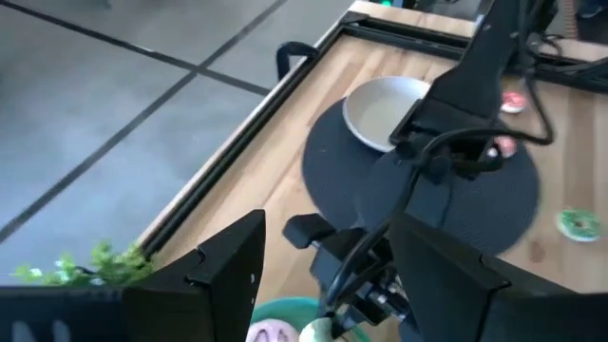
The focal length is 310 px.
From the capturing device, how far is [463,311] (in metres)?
0.07

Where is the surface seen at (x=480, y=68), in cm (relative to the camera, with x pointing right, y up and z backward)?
(15.8, 9.5, -27.6)

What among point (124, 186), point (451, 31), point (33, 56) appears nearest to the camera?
point (451, 31)

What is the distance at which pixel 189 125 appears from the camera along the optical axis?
181.6 centimetres

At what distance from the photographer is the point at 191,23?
8.385 ft

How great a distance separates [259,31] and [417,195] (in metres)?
2.56

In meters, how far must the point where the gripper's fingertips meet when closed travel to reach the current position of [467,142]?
0.20

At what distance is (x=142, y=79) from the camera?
210.2 cm

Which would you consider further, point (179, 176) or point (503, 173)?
point (179, 176)

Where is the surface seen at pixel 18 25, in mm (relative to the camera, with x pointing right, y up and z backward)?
(-2434, 1265, -2591)

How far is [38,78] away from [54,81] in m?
0.13

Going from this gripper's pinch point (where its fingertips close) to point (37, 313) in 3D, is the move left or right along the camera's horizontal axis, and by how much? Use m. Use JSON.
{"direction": "left", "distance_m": 0.040}

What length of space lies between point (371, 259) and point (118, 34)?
2979mm

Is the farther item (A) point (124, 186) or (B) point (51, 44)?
(B) point (51, 44)

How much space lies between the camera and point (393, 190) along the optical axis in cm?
21.7

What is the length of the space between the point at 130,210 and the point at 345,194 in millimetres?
1351

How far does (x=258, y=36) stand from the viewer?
2.41 metres

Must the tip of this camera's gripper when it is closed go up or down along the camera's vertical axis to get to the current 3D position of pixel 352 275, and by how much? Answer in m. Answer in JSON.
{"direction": "down", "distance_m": 0.057}

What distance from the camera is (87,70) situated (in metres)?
2.18

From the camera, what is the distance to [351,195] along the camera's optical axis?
0.48m

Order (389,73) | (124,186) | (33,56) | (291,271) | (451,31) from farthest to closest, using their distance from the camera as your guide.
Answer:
(33,56) → (124,186) → (451,31) → (389,73) → (291,271)

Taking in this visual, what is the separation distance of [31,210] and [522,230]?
1.98m

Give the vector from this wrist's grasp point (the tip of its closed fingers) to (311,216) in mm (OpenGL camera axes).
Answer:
(-4, -28, -239)

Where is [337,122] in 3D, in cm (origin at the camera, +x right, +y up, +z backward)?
(6.0, 9.9, -58.3)

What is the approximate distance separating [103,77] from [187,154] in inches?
41.53

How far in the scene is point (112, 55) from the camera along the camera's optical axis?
228.9cm

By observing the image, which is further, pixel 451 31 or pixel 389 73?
pixel 451 31
